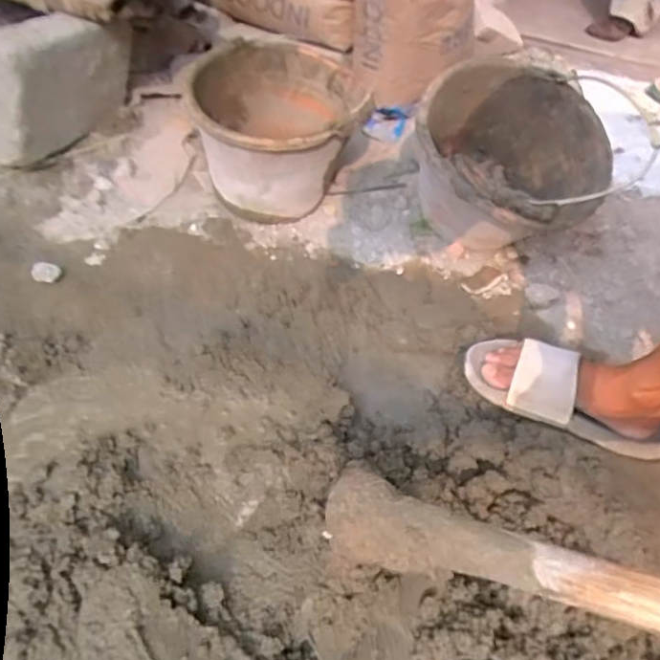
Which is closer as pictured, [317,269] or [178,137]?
[317,269]

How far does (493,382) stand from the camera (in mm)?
732

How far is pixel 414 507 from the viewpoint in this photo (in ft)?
1.48

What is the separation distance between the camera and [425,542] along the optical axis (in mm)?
430

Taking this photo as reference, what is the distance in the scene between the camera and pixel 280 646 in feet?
1.96

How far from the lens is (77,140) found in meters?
1.08

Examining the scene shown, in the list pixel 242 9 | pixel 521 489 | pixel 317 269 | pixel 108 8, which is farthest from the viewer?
pixel 242 9

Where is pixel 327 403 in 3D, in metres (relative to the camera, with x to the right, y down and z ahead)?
(-0.003, 0.096, 0.770)

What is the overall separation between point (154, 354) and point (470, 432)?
436 millimetres

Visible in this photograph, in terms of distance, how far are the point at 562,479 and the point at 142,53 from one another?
1227mm

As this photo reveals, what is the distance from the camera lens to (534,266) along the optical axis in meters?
0.96

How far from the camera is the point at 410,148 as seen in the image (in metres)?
1.13

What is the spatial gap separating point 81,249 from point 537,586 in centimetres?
81.8

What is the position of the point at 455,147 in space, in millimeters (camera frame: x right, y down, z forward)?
(215, -311, 993)

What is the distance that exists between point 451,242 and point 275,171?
12.13 inches

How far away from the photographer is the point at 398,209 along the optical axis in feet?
3.40

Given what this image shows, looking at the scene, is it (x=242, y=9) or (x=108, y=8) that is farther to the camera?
(x=242, y=9)

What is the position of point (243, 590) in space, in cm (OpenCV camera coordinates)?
(-9.4, 28.3, 64.1)

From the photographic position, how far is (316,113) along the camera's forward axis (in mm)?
1020

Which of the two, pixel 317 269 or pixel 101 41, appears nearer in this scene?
pixel 317 269

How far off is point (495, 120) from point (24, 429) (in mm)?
824

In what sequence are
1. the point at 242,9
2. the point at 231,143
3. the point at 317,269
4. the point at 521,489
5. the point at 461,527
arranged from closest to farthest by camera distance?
the point at 461,527
the point at 521,489
the point at 231,143
the point at 317,269
the point at 242,9

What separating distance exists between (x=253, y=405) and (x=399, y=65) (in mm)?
754
